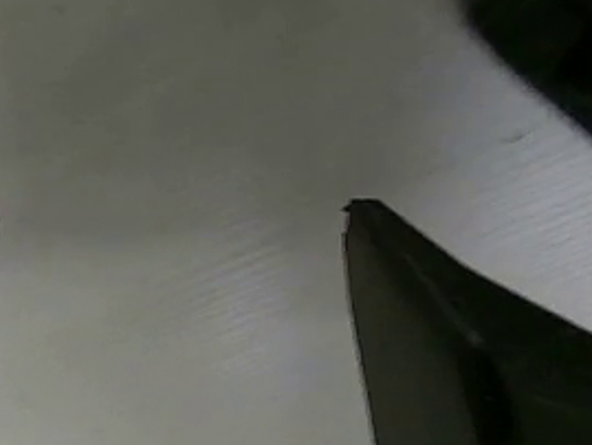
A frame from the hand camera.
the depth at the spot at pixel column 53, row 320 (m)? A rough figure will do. 0.21 m
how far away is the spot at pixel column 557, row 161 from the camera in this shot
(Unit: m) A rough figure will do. 0.19 m
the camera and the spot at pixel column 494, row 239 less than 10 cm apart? no
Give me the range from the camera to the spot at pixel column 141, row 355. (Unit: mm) 227 mm
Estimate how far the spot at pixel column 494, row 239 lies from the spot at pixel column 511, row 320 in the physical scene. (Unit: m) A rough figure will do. 0.11 m
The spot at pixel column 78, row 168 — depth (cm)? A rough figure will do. 17 cm
